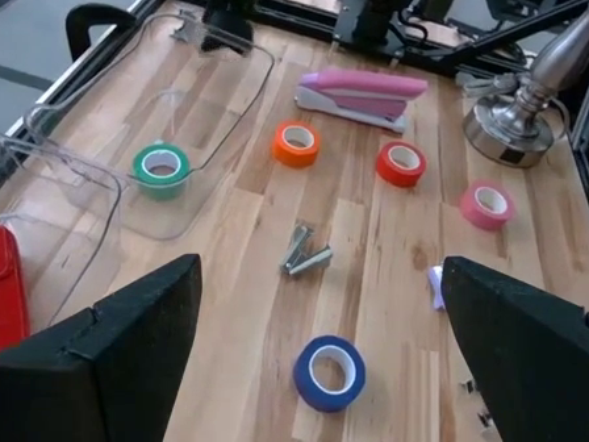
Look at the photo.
1. Should someone behind the camera, looking the same way, grab the green tape roll with their left or right hand to avoid reaching across their body?
Left.
2. Splitting the photo down the middle, which half would be safe to throw away if the green tape roll is needed, left or right?
Right.
